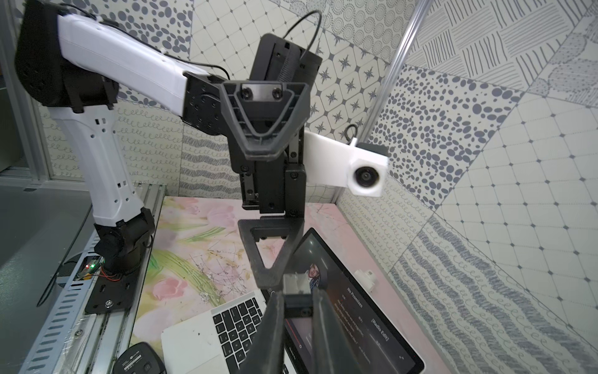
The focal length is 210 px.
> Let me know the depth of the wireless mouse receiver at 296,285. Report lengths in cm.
Looks like 9.6 cm.
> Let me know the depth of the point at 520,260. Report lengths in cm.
Looks like 46.3 cm.
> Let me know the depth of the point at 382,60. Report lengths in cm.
Looks like 76.0 cm.
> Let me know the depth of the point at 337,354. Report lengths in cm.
Looks like 6.2 cm.
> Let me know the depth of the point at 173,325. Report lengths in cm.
Looks like 42.0 cm.
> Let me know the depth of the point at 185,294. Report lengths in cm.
Looks like 47.5 cm.
